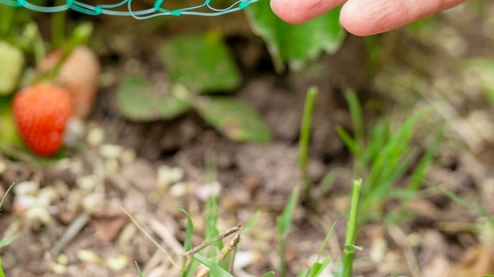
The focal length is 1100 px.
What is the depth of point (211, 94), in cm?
54.3
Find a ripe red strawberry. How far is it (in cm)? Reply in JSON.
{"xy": [42, 117], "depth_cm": 48.2}
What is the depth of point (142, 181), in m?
0.497
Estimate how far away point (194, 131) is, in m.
0.523
